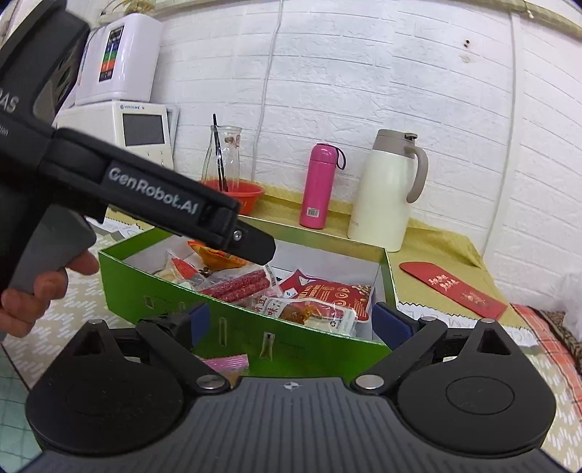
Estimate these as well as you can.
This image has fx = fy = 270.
Query: How far back is the point at (362, 251) relative to the point at (95, 191), as seen by the camera? [meters] Leave out the unit.
Result: 0.29
Query: the depth at the point at (398, 156)? [meters] Leave out the unit.
Result: 0.51
Query: Would you say the pink packet seen at (227, 362) is behind the point at (183, 381), depth-wise, from the camera's view? Write 1 for yes and 0 for no.
Result: 1
Query: What's the distance from my viewpoint to the point at (381, 235)? [meters] Leave out the unit.
Result: 0.55
Query: Looking at this photo, is the point at (398, 80) or the point at (224, 123) farther from where the picture was taken?
Result: point at (224, 123)
Query: The point at (398, 156) and the pink packet seen at (227, 362): distance? [meters] Leave out the unit.
Result: 0.49
